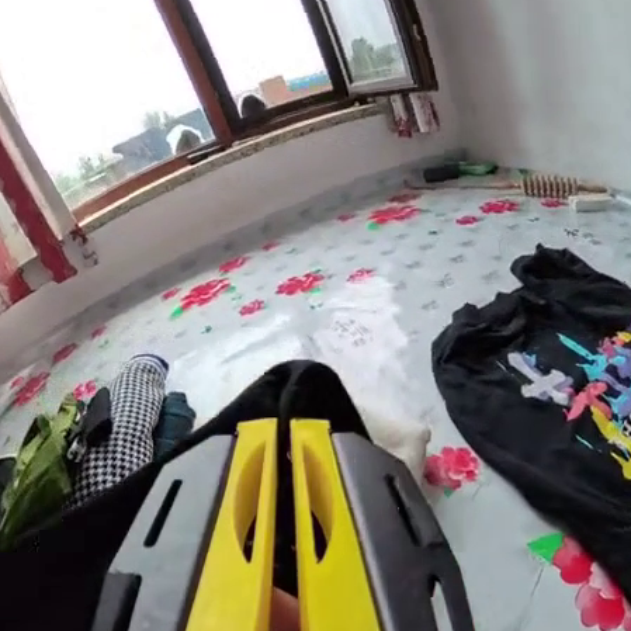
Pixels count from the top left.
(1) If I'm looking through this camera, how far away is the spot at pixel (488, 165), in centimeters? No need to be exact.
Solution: Approx. 168 centimeters.
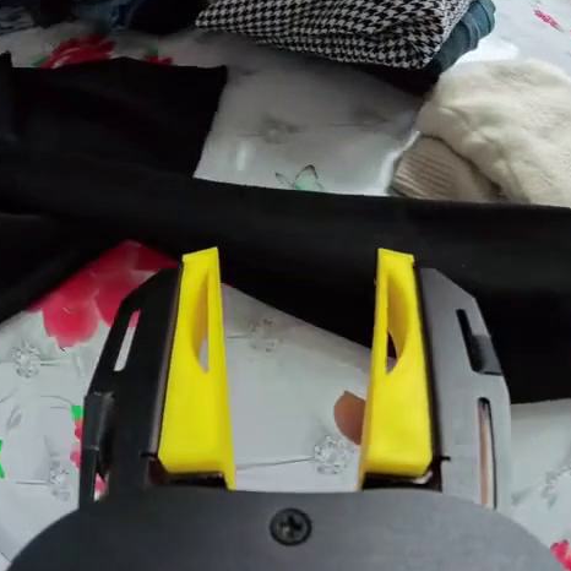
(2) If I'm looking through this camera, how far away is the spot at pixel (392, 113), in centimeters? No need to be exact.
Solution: Approx. 40 centimeters.
